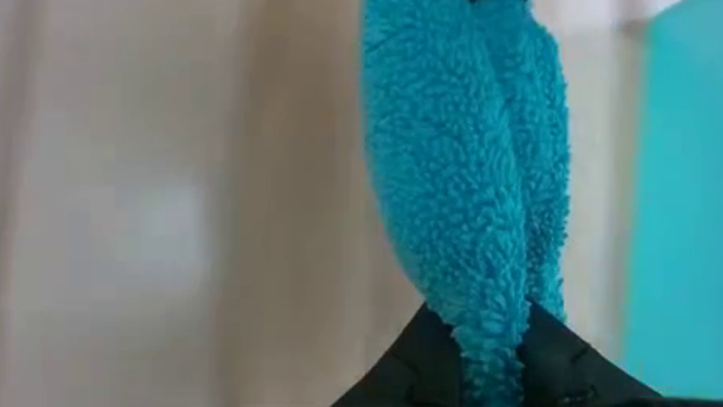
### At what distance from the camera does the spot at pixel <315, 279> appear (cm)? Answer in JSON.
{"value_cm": 13.9}

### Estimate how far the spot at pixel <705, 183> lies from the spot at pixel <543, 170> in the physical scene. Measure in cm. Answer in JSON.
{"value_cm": 16.9}

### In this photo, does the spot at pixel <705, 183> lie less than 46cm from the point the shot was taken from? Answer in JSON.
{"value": true}

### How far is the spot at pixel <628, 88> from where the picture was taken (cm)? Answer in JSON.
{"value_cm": 22.6}

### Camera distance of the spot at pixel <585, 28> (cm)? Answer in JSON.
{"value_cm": 21.1}

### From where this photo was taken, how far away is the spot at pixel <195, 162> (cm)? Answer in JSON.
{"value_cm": 12.6}

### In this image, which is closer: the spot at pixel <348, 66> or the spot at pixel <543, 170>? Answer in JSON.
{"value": "spot at pixel <543, 170>"}

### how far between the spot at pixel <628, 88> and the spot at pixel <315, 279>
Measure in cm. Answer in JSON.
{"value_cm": 17.9}

